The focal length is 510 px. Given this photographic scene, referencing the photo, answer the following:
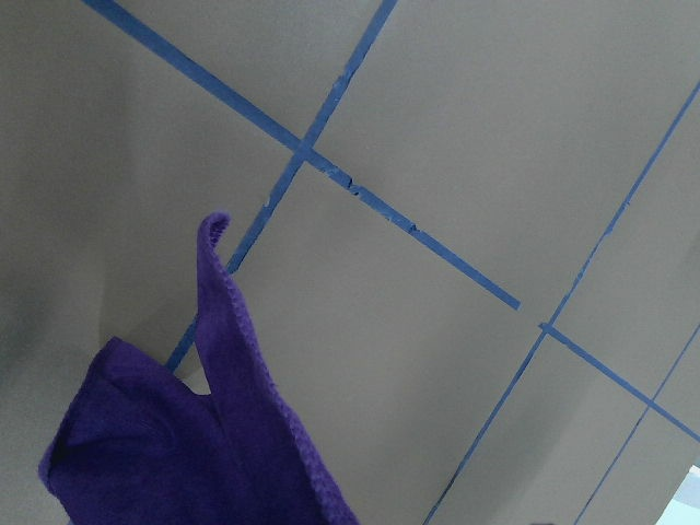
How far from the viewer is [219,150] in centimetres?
32.9

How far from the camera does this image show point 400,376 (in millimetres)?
500

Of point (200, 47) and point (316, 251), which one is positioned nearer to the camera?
point (200, 47)

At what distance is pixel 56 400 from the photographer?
328 millimetres

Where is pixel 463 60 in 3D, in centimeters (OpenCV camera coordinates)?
(9.0, -16.4, 40.7)

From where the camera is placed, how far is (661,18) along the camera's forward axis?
1.717ft

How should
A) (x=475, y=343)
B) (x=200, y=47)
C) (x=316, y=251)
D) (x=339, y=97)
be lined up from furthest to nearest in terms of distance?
(x=475, y=343), (x=316, y=251), (x=339, y=97), (x=200, y=47)

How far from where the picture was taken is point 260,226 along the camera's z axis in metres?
0.364

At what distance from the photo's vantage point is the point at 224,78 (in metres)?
0.316

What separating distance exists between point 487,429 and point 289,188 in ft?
1.357

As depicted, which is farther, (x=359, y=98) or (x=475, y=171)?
(x=475, y=171)

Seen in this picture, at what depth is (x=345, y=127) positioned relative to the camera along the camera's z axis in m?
0.372

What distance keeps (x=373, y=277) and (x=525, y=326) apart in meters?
0.241

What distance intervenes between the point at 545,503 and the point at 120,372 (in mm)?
699

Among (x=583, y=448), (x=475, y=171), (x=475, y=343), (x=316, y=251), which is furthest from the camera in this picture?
(x=583, y=448)

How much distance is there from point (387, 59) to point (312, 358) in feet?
0.801

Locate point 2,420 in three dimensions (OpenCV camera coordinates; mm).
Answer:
(-217, 97, 315)

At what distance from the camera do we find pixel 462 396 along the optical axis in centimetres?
56.6

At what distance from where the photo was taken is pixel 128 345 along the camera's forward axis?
0.340 metres

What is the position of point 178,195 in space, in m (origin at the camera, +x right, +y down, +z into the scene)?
(-0.110, -0.045, 0.325)

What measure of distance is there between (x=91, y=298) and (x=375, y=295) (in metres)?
0.224

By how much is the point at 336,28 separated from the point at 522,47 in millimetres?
184

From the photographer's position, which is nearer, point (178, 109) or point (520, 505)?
point (178, 109)
